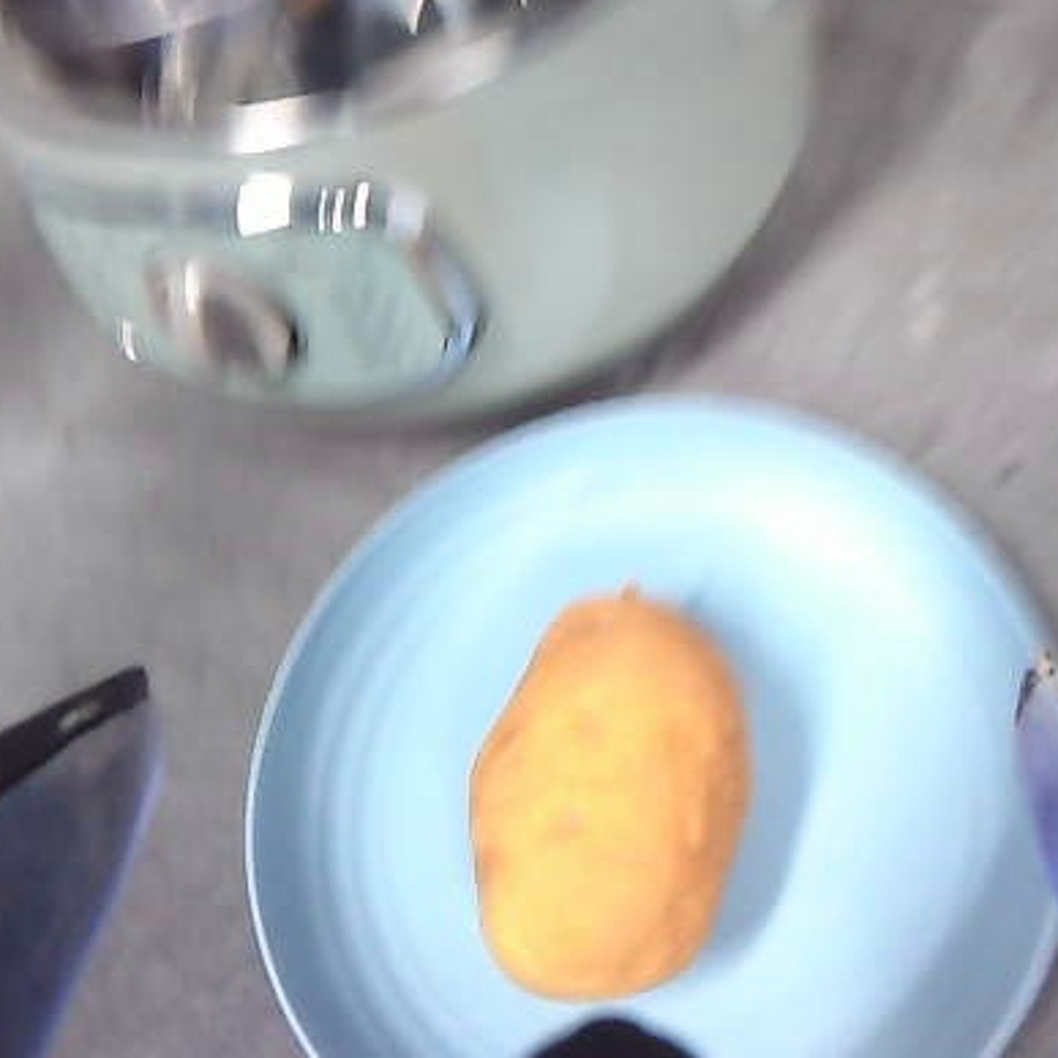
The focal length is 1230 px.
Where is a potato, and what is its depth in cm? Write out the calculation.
Pixel: (612, 827)
Opposite edges: (610, 593), (610, 999)
Span in the image = 999 - 593 = 406 px
Actual span ≈ 9.2 cm
Distance from the camera = focal length * actual span / span in the image = 1230 * 9.2 / 406 = 27.9 cm
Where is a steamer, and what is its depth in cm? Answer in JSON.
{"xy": [519, 224], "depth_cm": 31.1}
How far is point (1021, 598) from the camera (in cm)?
33.2
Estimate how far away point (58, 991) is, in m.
0.086
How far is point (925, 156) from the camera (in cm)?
41.7
